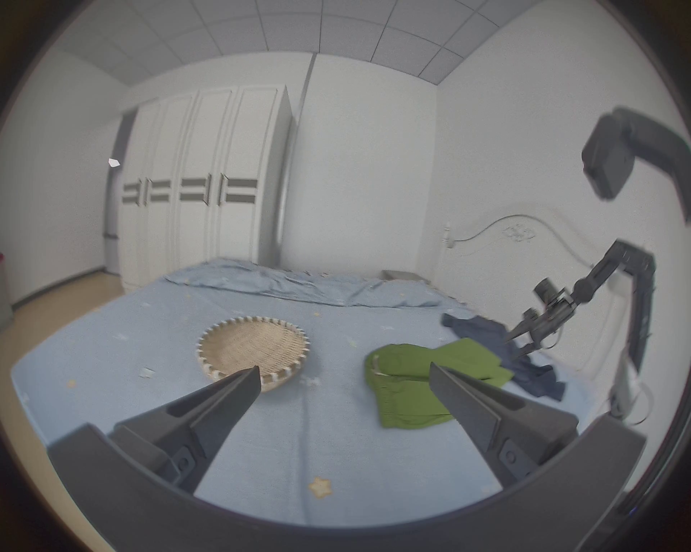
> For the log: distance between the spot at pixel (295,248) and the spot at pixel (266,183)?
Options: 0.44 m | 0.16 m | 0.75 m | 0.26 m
0.75 m
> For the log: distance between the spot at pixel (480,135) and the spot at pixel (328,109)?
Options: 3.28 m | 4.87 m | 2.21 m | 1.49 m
1.49 m
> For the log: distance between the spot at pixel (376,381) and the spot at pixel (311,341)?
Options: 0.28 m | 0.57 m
0.28 m
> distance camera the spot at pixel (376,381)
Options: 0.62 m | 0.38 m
0.38 m
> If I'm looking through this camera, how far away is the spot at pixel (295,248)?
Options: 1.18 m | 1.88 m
1.88 m
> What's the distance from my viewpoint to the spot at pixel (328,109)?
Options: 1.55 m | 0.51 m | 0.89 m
1.55 m
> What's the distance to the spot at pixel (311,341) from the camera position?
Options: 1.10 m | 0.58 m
0.58 m
